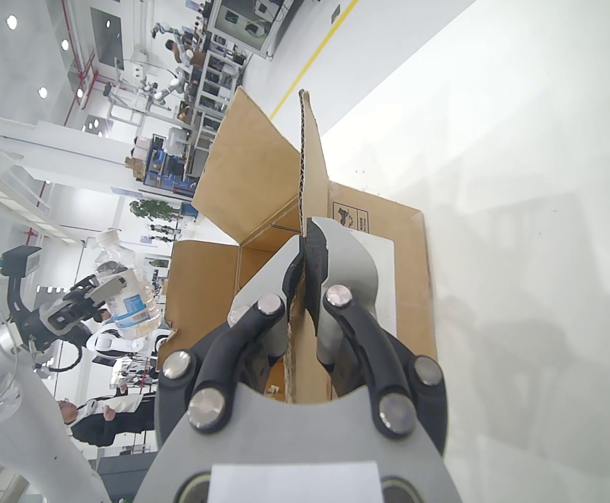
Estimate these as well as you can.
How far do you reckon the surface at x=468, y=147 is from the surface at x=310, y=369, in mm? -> 309 millimetres
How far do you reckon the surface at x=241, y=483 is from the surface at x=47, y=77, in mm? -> 7512 millimetres
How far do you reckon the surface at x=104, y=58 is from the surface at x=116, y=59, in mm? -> 292 millimetres
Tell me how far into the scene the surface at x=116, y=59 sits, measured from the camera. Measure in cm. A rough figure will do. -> 518 centimetres
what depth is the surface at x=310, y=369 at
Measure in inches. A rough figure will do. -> 5 inches
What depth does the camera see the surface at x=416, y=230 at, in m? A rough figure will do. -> 0.30 metres
